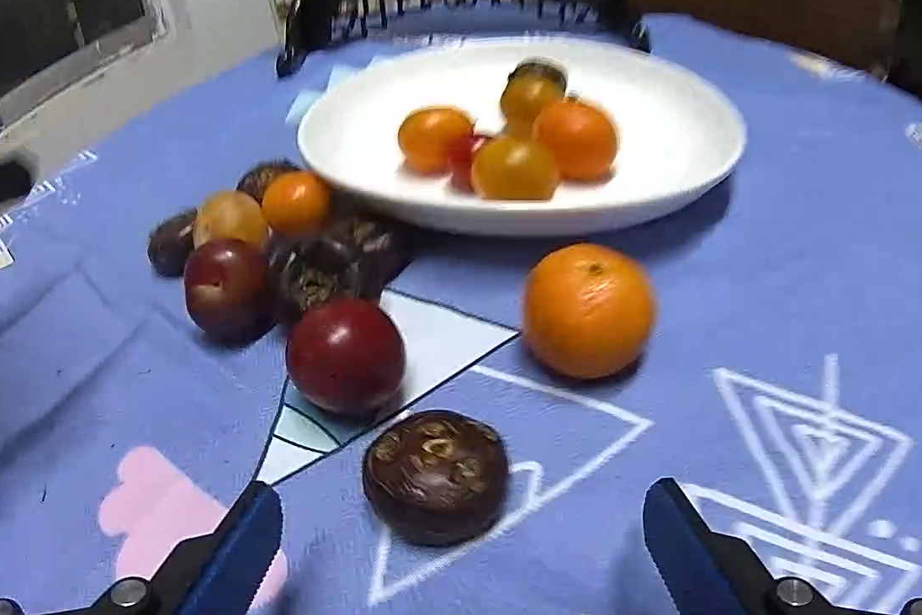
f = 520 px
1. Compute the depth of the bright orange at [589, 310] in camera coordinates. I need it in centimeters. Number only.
15.4
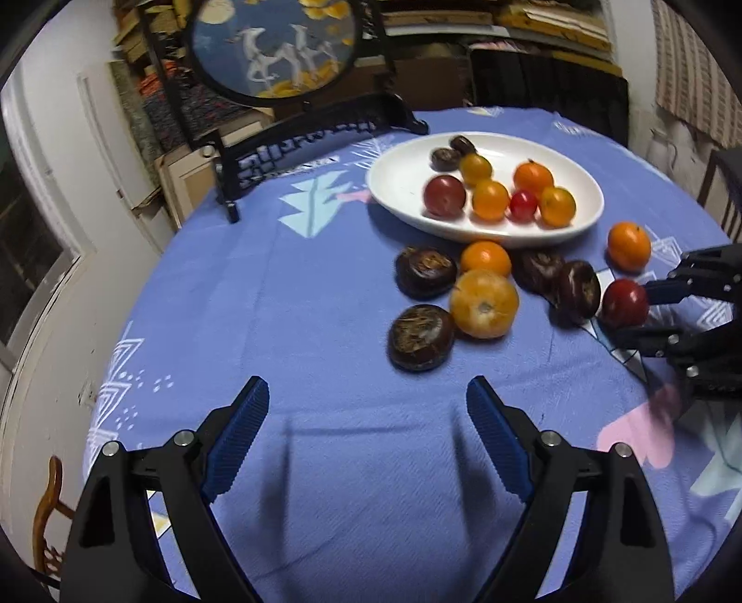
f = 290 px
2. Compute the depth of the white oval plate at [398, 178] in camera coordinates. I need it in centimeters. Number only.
30.0
